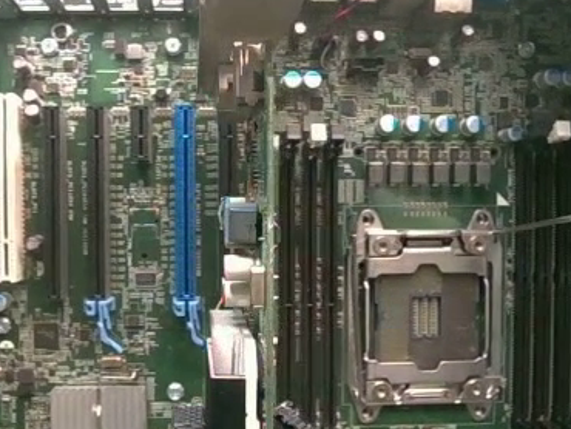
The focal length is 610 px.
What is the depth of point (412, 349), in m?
0.292
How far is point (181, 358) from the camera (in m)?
0.292
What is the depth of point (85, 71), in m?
0.288
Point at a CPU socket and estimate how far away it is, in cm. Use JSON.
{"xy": [426, 290], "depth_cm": 29.2}
